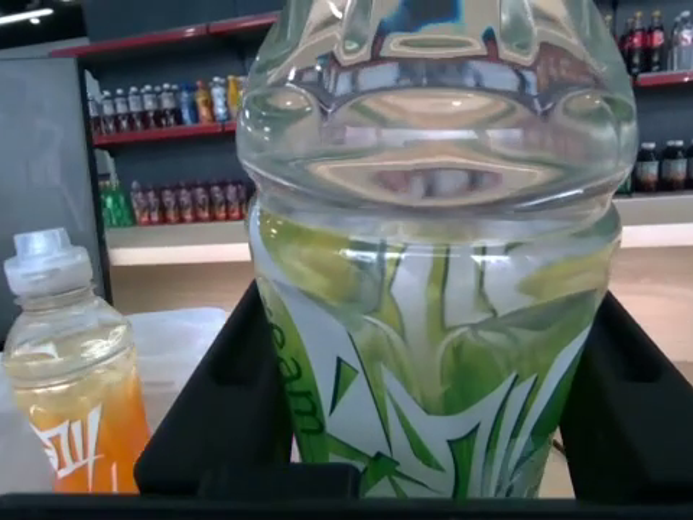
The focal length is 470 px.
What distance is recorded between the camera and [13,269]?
27.0cm

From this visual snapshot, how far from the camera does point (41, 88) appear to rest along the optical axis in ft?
1.641

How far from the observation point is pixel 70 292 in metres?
0.277

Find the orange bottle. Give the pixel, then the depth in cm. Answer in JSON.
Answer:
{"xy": [70, 390], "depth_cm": 26.9}

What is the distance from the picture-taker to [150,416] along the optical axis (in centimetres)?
36.4

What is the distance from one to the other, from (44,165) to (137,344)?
0.263 meters

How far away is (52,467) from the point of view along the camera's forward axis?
0.914 feet

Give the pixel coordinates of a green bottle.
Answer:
(430, 332)

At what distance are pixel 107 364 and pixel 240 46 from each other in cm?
178.3

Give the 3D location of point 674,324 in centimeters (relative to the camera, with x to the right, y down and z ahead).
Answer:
(35.0, 6.9, 47.5)

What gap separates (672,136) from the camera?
164.3 cm

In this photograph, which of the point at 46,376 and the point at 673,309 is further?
the point at 673,309

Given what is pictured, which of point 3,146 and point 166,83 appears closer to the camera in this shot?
point 3,146

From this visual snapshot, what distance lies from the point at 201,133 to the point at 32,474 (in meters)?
1.673

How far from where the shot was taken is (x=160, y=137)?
199.8 cm

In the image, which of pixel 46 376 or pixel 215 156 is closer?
pixel 46 376

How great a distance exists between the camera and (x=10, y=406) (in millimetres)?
327

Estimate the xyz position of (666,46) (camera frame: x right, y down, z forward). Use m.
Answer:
(1.056, -0.706, 1.468)

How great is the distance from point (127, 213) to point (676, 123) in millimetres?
2114
